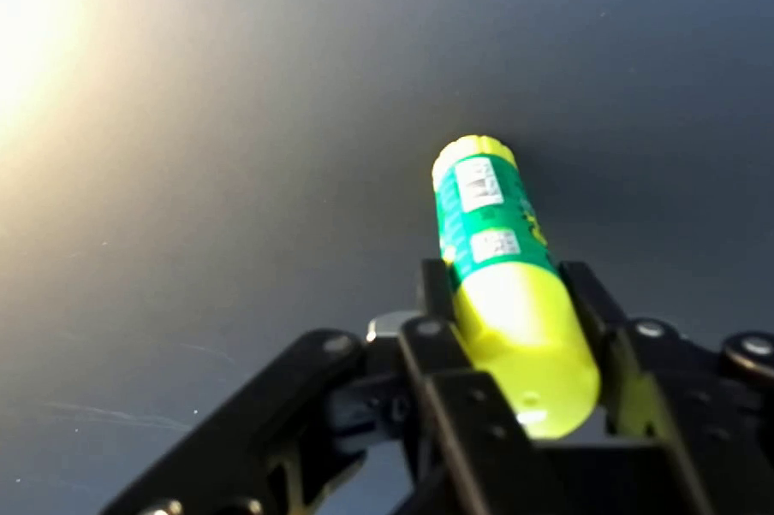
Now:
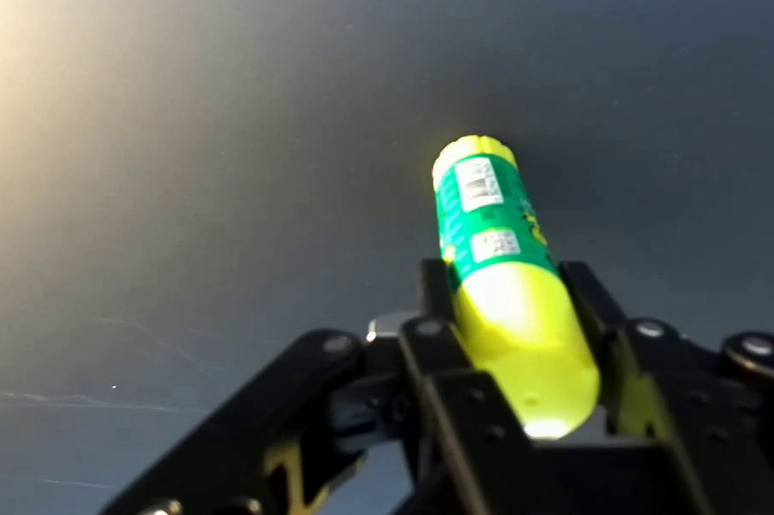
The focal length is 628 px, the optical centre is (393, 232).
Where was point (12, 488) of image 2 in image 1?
[89, 500]
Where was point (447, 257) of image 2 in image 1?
moved
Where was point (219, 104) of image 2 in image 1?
[325, 153]
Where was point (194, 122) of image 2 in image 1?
[300, 169]
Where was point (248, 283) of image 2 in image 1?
[335, 322]
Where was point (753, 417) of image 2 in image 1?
on the gripper
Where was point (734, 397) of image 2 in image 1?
on the gripper
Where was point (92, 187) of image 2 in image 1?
[199, 223]
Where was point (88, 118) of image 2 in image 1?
[202, 159]
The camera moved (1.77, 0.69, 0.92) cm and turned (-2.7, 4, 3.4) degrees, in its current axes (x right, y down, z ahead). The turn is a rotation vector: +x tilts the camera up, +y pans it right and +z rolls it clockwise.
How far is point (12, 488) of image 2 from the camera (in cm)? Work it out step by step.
In image 1: (89, 500)
Lens distortion: small
Without the rotation = (89, 500) rotated by (2.7, -4, -3.4) degrees = (56, 494)
Shift in x = 56 − 12 = 44 px
Pixels from centre = 56 − 393 = -337 px
Depth = (focal length × move right − pixels from centre × move ahead) ÷ shift = (628 × 1.77 − (-337) × 0.92) ÷ 44 = (1111.56 − (-310.04)) ÷ 44 = 1421.6 ÷ 44 = 32.3 cm
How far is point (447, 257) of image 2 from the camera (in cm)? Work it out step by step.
In image 1: it moved, so can't triangulate
Depth ≈ 17.1 cm
